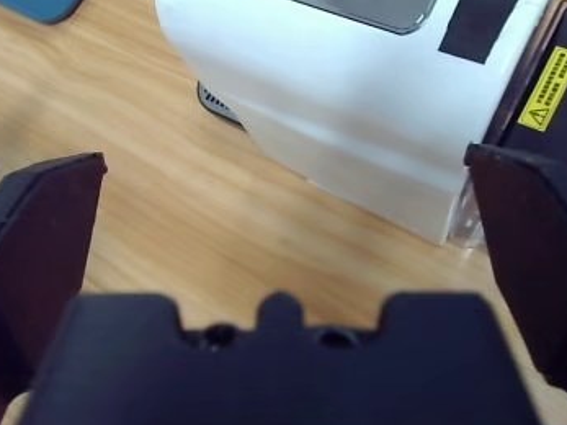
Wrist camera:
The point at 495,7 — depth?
19.0 centimetres.

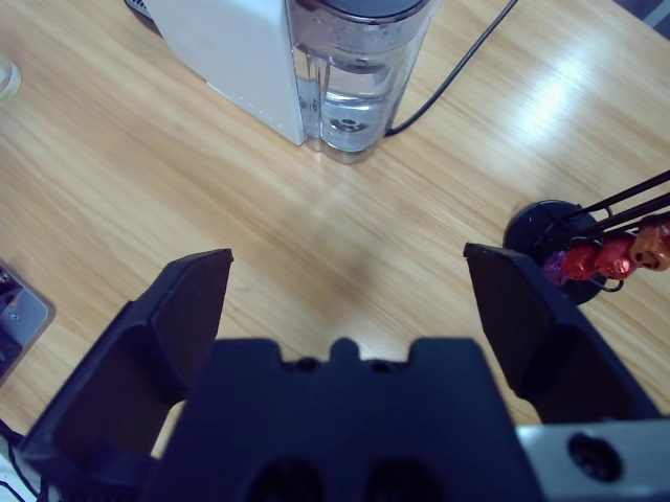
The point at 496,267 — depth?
9.9 centimetres.

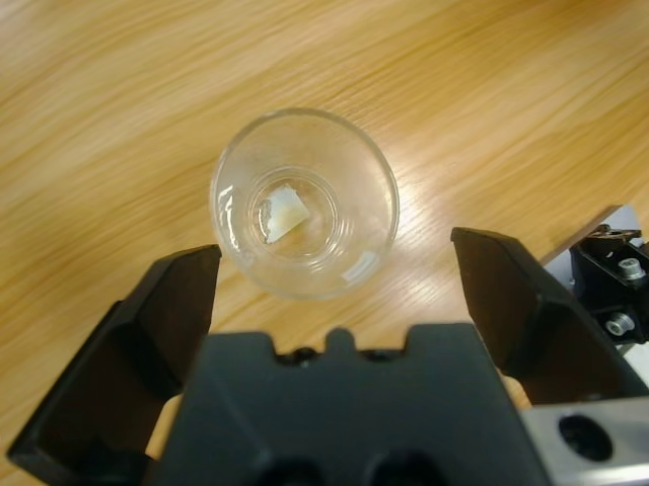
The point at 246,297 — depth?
19.3 centimetres.

